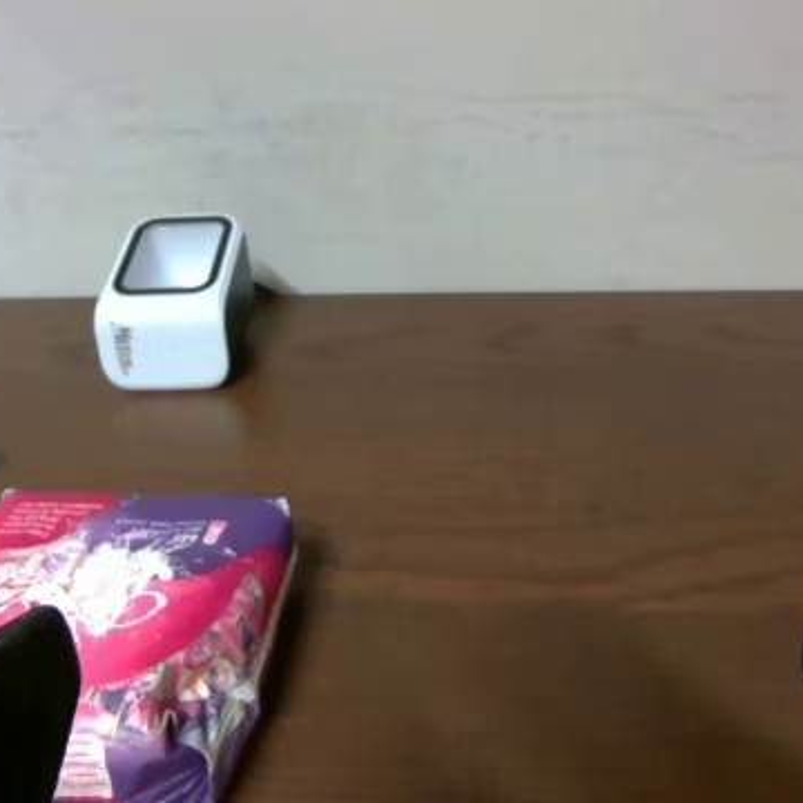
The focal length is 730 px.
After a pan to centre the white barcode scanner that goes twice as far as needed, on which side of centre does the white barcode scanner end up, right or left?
right
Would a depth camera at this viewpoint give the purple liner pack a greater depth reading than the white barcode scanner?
no
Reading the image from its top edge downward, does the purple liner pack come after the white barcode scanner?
yes
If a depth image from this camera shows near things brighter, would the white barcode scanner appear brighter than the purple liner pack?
no
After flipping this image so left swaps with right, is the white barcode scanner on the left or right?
right
